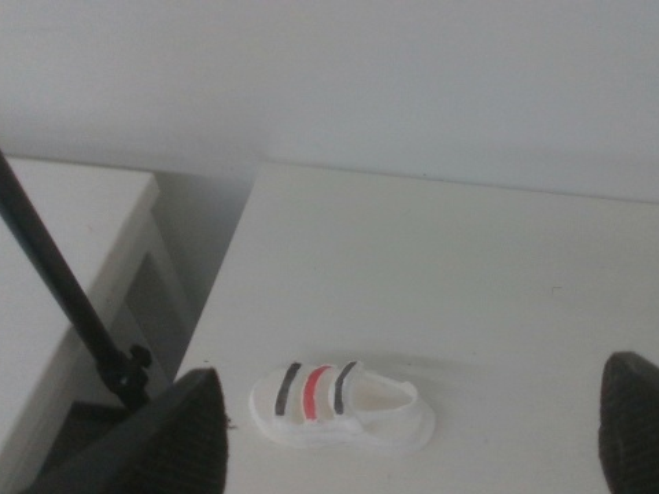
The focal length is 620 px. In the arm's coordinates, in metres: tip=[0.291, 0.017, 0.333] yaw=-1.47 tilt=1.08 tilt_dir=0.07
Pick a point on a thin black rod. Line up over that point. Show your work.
Thin black rod: at (44, 247)
Where the gripper would land: below the picture
Offset right in the picture ~ -0.220 m
Offset up in the picture ~ 0.211 m
Picture right, in the arm's axes = (cos(yaw), sin(yaw)) = (cos(-1.47), sin(-1.47)) = (0.101, -0.995)
Picture up, in the arm's axes = (-sin(yaw), cos(yaw)) = (0.995, 0.101)
Move = offset right * picture right + offset up * picture up = -0.220 * (0.101, -0.995) + 0.211 * (0.995, 0.101) = (0.188, 0.240) m
Target = tip + move = (0.291, 0.017) + (0.188, 0.240) = (0.479, 0.257) m
Length of the move = sqrt(0.188**2 + 0.240**2) = 0.305 m
Already lined up (within 0.02 m)? 0.305 >= 0.02, so no
